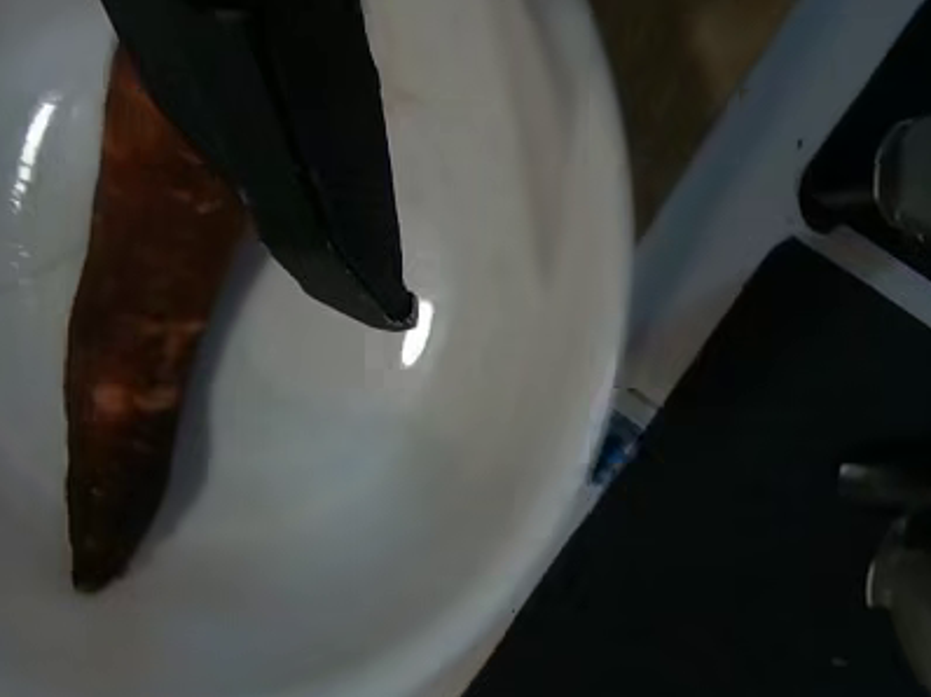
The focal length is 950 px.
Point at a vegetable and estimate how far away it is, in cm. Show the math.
Pixel: (134, 333)
Edges: (72, 316), (201, 337)
Size in the image = √((201 − 72)² + (337 − 316)²) = 131 px
Actual size ≈ 2.2 cm
Depth = focal length × actual size ÷ size in the image = 950 × 2.2 ÷ 131 = 16.0 cm
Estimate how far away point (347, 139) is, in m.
0.084
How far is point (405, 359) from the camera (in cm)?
18.0
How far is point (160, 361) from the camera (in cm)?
17.0
